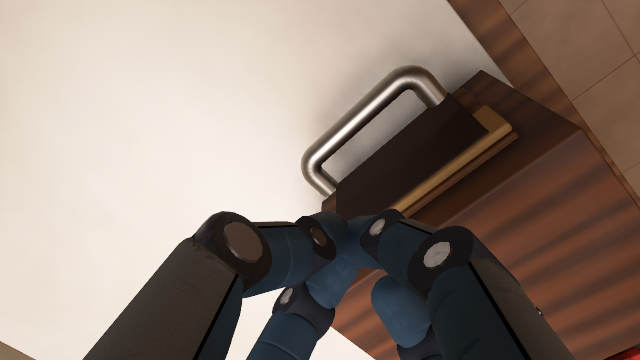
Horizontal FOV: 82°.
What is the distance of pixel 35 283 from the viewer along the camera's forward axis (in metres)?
0.422

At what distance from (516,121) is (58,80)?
1.154 feet

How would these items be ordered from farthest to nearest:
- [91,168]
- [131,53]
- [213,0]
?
1. [91,168]
2. [131,53]
3. [213,0]

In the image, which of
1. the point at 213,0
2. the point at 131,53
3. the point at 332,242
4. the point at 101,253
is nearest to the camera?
the point at 332,242

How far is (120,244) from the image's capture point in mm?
389

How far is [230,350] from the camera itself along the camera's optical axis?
461mm

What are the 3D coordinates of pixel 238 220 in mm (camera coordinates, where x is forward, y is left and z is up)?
(84, 19, -9)

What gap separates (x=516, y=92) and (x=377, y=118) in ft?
0.364

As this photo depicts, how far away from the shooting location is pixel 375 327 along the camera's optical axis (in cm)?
23.7

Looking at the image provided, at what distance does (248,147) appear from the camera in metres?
0.330

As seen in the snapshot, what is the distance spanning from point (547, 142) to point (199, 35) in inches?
9.89

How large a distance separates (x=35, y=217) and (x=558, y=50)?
1185 mm

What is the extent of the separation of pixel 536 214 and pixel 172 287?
0.623ft

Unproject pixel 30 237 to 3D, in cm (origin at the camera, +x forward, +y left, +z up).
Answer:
(39.1, 30.9, -6.1)

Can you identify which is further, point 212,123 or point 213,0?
point 212,123

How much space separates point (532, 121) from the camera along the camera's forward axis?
199mm

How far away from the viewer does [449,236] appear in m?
0.082

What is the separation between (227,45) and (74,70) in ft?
0.436

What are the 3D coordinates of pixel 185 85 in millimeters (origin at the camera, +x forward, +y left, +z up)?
(306, 112, 79)

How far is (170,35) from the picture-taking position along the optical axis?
0.946 ft

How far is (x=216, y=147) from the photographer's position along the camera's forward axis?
332 millimetres

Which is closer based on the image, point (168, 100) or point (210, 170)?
point (168, 100)

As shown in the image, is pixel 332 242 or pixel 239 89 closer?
pixel 332 242
